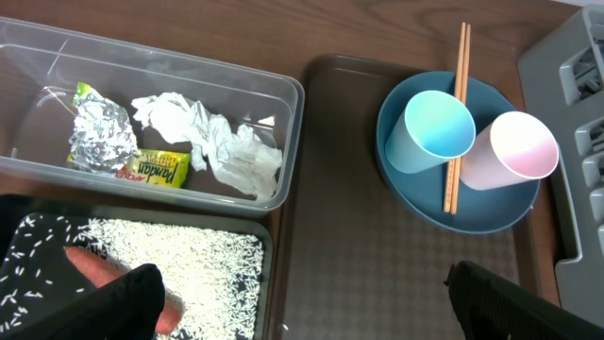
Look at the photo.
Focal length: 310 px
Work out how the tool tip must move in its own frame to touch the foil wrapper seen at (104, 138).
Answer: Left 0.215 m; down 0.041 m; forward 0.237 m.
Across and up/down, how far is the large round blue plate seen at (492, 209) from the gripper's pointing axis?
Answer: Right 0.222 m; down 0.128 m.
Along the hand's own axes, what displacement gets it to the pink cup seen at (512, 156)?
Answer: Right 0.246 m; down 0.071 m; forward 0.259 m.
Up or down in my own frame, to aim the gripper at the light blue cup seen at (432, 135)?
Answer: Down.
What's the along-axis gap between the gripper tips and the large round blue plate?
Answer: 0.234 m.
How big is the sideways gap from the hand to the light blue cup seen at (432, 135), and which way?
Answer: Right 0.151 m.
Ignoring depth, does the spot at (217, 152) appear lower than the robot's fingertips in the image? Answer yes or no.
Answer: No.
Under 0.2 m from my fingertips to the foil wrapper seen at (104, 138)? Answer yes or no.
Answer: No.
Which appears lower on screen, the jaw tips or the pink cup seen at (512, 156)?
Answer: The jaw tips.
